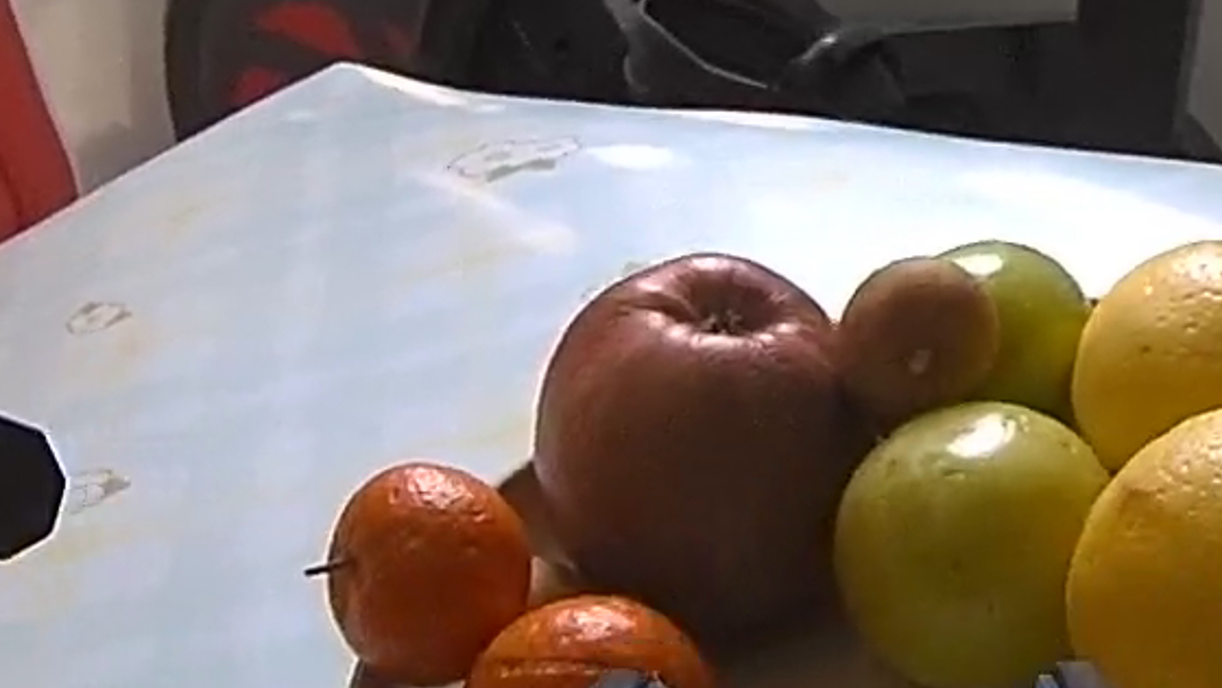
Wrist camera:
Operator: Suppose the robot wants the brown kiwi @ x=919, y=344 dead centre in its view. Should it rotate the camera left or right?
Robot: right
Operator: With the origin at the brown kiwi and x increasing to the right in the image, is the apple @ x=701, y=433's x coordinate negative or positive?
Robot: negative
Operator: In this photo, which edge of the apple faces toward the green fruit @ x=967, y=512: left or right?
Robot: right
